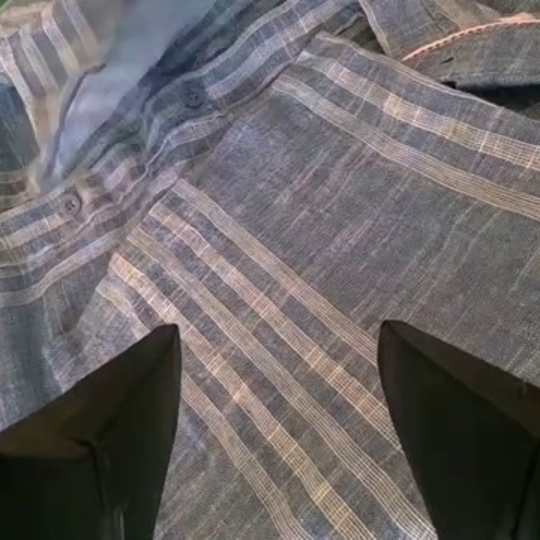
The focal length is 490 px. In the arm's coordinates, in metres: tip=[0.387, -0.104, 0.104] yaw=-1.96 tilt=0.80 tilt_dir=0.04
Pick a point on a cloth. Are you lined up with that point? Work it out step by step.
Cloth: pixel (420, 162)
Spot straight below the gripper: (348, 391)
Error right in the picture: about 0.036 m
Error up in the picture: about 0.087 m
Picture right, in the arm's axes = (cos(yaw), sin(yaw)) = (cos(-1.96), sin(-1.96)) = (-0.379, -0.925)
Picture up, in the arm's axes = (-sin(yaw), cos(yaw)) = (0.925, -0.379)
Move = error right * picture right + error up * picture up = 0.036 * (-0.379, -0.925) + 0.087 * (0.925, -0.379) = (0.067, -0.066) m
New position = tip + move = (0.387, -0.104) + (0.067, -0.066) = (0.454, -0.170) m
Distance to move = sqrt(0.067^2 + (-0.066)^2) = 0.094 m
Lined up (within 0.02 m)? 0.094 >= 0.02, so no
